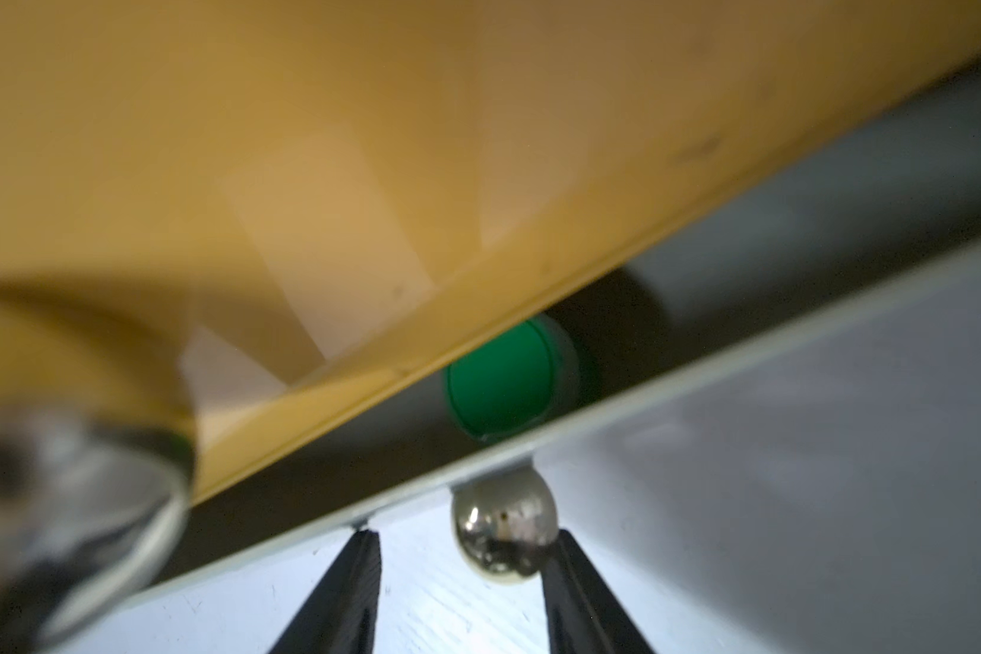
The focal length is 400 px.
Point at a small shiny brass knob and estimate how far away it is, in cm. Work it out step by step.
Location: (496, 532)
Edges: (458, 543), (556, 513)
Size in pixels = sqrt((556 - 458)^2 + (543 - 513)^2) = 102 px
Actual size: about 2.4 cm
Distance = focal length * actual size / size in pixels = 400 * 2.4 / 102 = 9.4 cm
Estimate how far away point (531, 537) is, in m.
0.090
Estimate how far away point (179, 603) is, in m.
0.228
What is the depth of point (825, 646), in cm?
9.9
